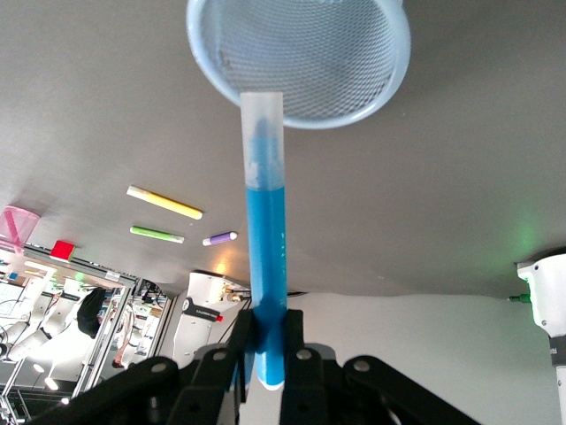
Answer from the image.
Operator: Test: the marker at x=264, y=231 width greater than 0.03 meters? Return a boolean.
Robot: false
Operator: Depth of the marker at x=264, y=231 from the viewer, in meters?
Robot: 0.143 meters
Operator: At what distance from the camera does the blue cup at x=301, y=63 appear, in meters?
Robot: 0.175 meters
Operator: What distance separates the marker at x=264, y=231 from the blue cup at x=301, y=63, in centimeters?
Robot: 9.2 centimeters
